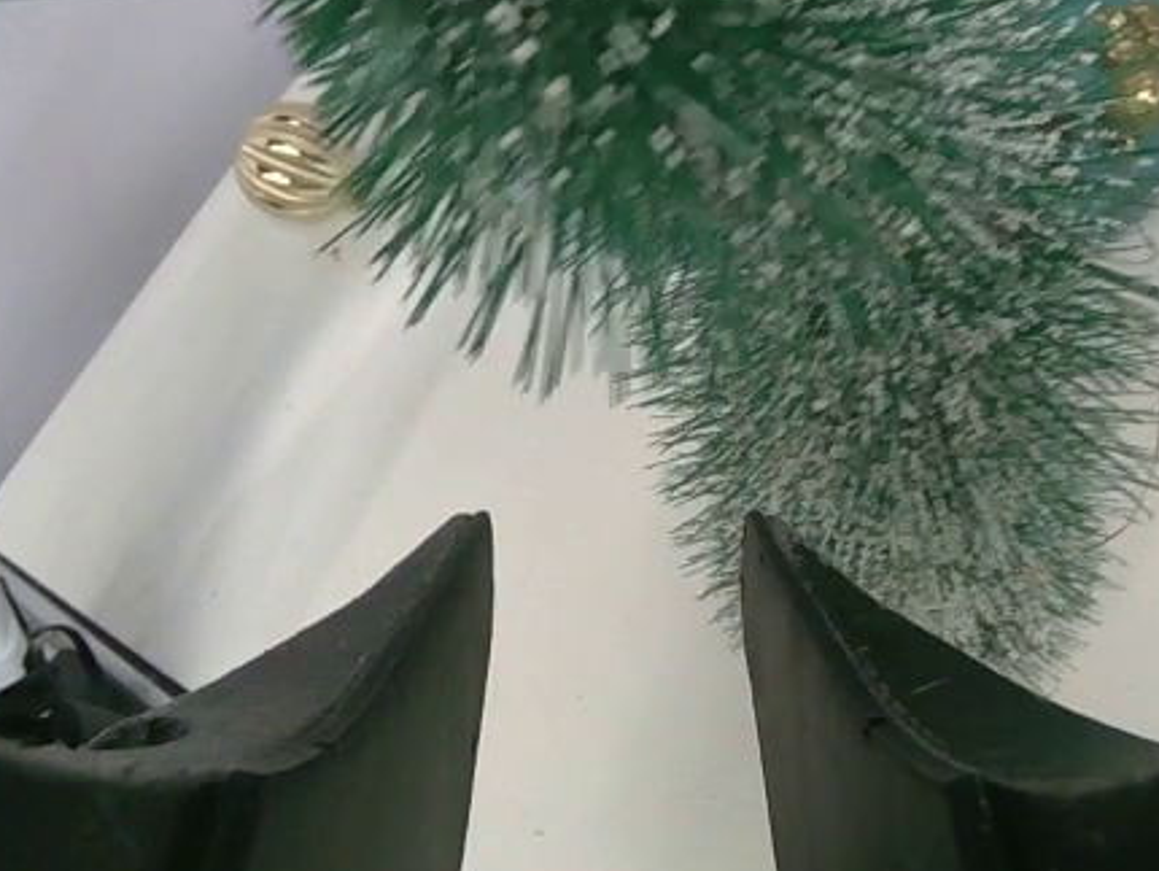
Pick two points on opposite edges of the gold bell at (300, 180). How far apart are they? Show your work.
Actual size ~ 7.2 cm
Edges: (256, 123), (327, 214)
Apparent size = sqrt((327 - 256)**2 + (214 - 123)**2) = 115 px
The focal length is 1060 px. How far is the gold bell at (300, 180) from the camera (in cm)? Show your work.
Distance = focal length * actual size / apparent size = 1060 * 7.2 / 115 = 66.4 cm
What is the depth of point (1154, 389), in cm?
44.4
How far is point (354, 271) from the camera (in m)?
0.675
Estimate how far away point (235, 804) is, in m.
0.054
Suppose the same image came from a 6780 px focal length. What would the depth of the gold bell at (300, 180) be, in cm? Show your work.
Distance = focal length * actual size / apparent size = 6780 * 7.2 / 115 = 424.5 cm
